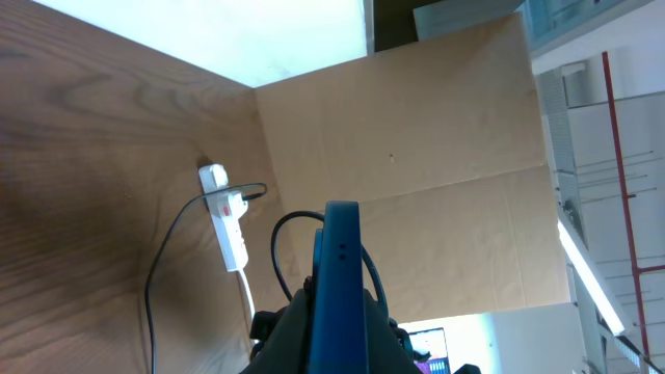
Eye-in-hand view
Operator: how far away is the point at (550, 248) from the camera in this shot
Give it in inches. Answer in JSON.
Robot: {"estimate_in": 36.5}
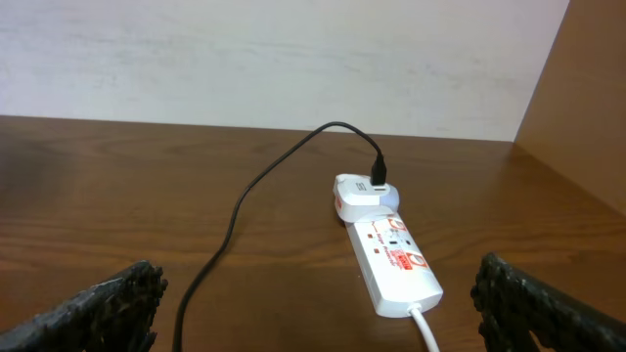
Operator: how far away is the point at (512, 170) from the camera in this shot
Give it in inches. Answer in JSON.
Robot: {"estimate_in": 22.5}
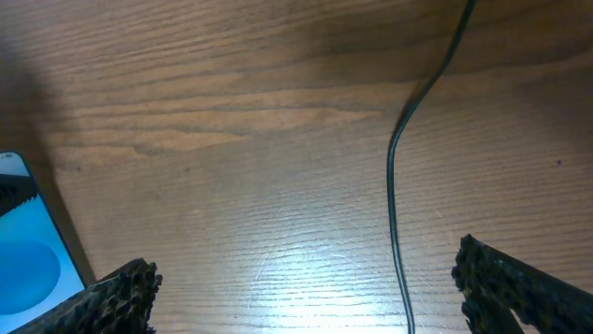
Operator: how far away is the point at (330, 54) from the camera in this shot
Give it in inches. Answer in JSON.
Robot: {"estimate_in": 9.2}
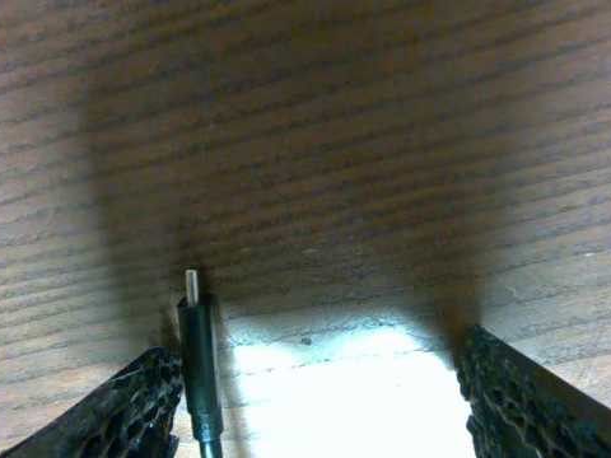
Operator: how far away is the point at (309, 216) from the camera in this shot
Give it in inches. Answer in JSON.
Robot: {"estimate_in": 3.3}
